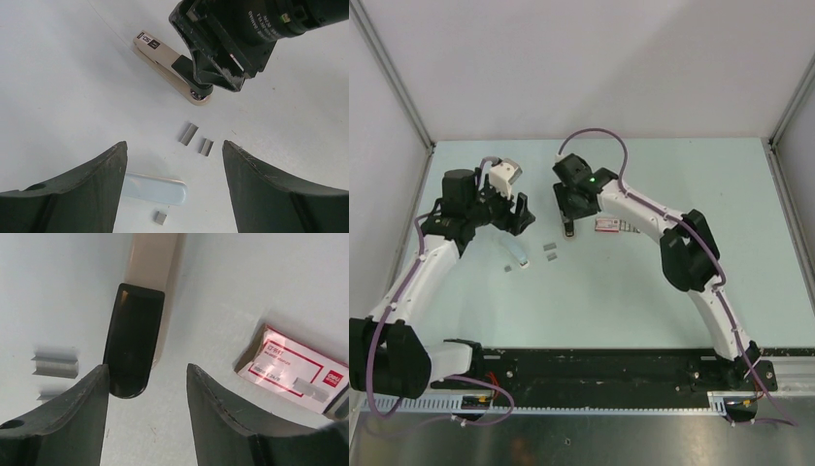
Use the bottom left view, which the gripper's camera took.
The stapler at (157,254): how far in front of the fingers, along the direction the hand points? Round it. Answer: Roughly 2 inches
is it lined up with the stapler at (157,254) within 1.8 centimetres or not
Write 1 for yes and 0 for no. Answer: 0
